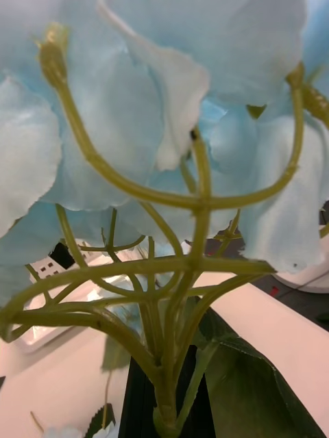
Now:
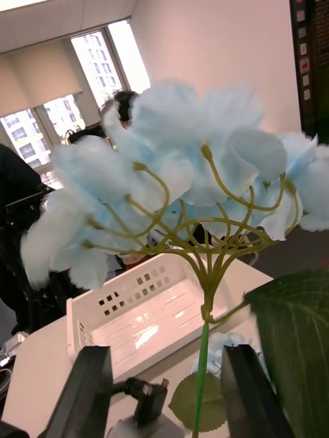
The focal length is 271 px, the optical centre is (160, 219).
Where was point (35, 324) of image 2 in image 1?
out of view
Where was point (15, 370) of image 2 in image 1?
out of view
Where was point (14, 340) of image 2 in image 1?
out of view
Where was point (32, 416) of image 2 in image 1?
out of view
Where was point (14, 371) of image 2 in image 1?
out of view
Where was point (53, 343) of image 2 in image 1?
out of view
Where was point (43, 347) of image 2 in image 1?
out of view
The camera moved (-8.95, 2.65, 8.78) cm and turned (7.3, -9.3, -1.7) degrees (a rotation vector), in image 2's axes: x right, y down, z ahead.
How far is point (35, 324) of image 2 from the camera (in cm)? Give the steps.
In image 1: out of view, so can't triangulate
Depth ≈ 114.2 cm
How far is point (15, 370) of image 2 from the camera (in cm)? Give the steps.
In image 1: out of view, so can't triangulate
Depth ≈ 74.8 cm
